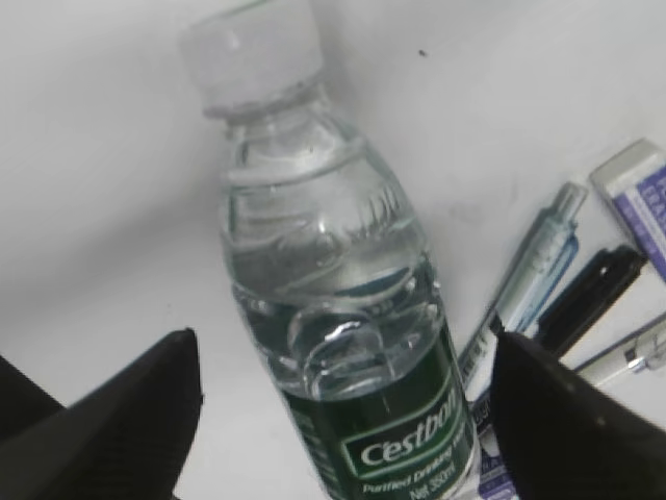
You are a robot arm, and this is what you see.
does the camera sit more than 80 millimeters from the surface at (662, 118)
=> yes
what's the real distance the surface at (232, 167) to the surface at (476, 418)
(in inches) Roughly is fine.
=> roughly 6 inches
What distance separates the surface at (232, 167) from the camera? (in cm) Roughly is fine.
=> roughly 16 centimeters
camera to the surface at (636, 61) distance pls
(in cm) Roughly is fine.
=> roughly 15 centimeters
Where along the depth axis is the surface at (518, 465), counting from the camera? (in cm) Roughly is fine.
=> roughly 10 centimeters
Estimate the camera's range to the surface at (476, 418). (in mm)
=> roughly 218 millimeters
